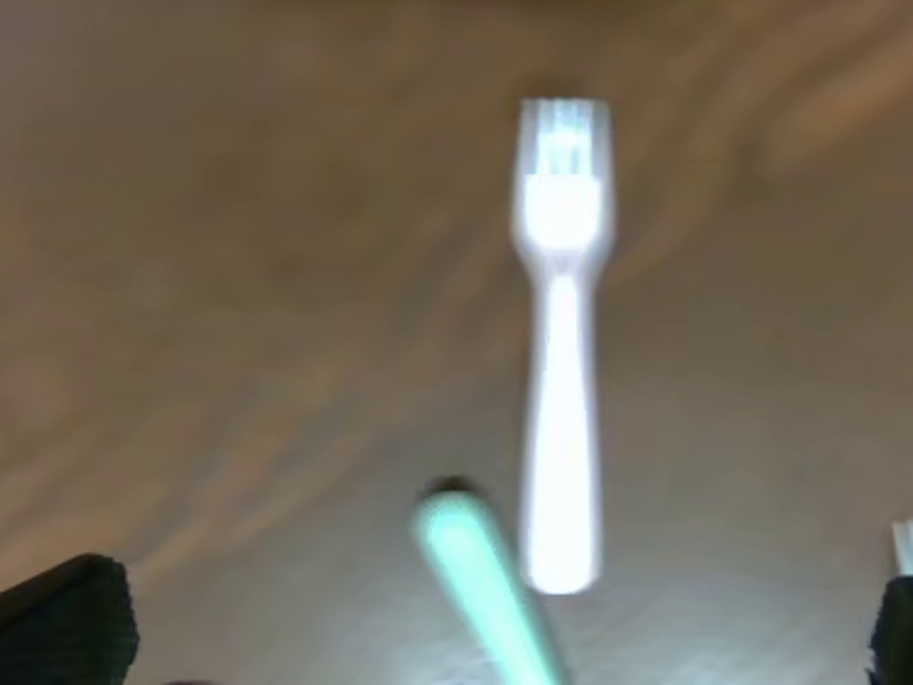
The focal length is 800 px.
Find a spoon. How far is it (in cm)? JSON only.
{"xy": [457, 526], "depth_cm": 26.9}
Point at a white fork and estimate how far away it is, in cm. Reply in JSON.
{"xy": [565, 128], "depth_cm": 25.8}
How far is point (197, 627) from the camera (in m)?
0.278
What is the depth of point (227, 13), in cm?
26.0
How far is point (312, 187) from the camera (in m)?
0.263
